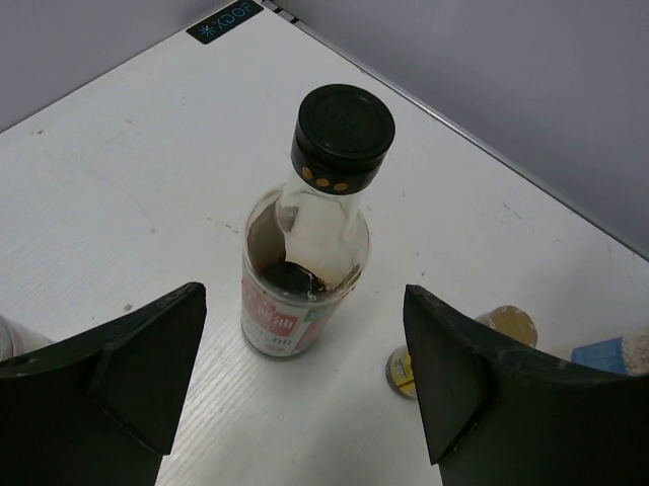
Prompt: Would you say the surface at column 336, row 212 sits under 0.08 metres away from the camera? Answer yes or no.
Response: no

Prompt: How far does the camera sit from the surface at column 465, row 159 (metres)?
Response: 0.465 metres

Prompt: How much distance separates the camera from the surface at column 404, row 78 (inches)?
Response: 21.3 inches

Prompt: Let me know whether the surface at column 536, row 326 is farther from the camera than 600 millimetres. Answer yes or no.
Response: no

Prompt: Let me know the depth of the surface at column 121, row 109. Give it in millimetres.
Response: 412 millimetres

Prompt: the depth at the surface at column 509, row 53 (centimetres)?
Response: 44.0 centimetres

